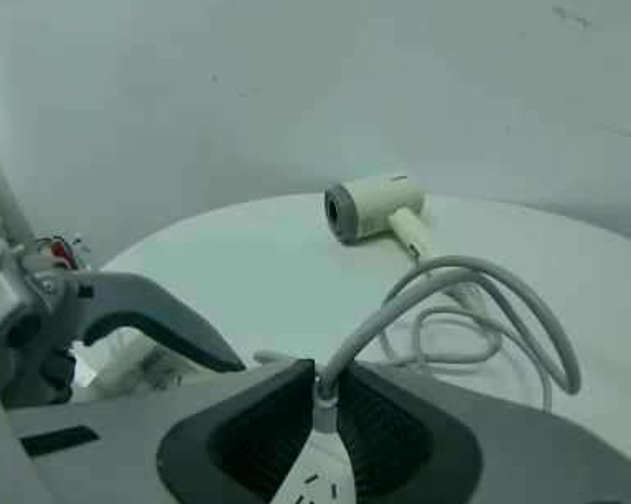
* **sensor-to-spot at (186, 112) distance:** 17.2 inches
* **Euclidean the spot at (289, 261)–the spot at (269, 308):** 3.0 inches
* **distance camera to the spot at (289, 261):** 12.6 inches
